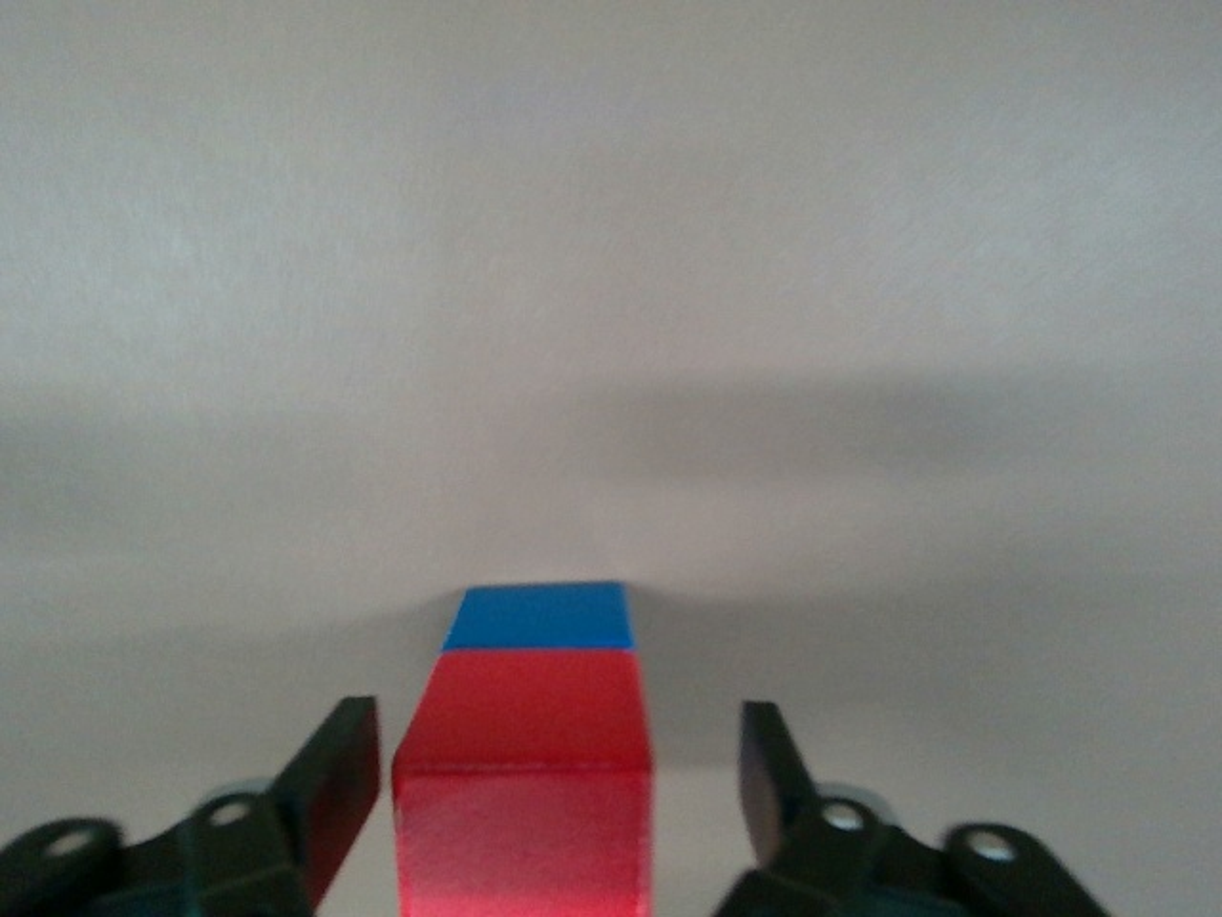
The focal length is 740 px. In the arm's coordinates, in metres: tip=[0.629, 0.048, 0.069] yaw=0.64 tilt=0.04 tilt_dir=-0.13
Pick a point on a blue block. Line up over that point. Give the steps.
Blue block: at (545, 616)
Spot straight below the gripper: (567, 730)
Offset right in the picture ≈ -0.007 m
Offset up in the picture ≈ 0.009 m
Picture right, in the arm's axes = (cos(yaw), sin(yaw)) = (cos(0.64), sin(0.64)) = (0.802, 0.597)
Picture up, in the arm's axes = (-sin(yaw), cos(yaw)) = (-0.597, 0.802)
Move = offset right · picture right + offset up · picture up = -0.007 · (0.802, 0.597) + 0.009 · (-0.597, 0.802) = (-0.011, 0.003) m
Target = tip + move = (0.629, 0.048) + (-0.011, 0.003) = (0.618, 0.051) m
Length of the move = √((-0.011)² + 0.003²) = 0.011 m
Already lined up (within 0.02 m)? 0.011 < 0.02, so yes
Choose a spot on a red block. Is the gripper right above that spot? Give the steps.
Red block: at (524, 763)
Spot straight below the gripper: (567, 730)
Offset right in the picture ≈ -0.007 m
Offset up in the picture ≈ 0.005 m (as if seen from straight overhead; perspective puts the point's pixel below the landing spot)
Picture right, in the arm's axes = (cos(yaw), sin(yaw)) = (cos(0.64), sin(0.64)) = (0.802, 0.597)
Picture up, in the arm's axes = (-sin(yaw), cos(yaw)) = (-0.597, 0.802)
Move = offset right · picture right + offset up · picture up = -0.007 · (0.802, 0.597) + 0.005 · (-0.597, 0.802) = (-0.009, 0.000) m
Target = tip + move = (0.629, 0.048) + (-0.009, 0.000) = (0.620, 0.048) m
Length of the move = √((-0.009)² + 0.000²) = 0.009 m
Lined up (within 0.02 m)? 0.009 < 0.02, so yes
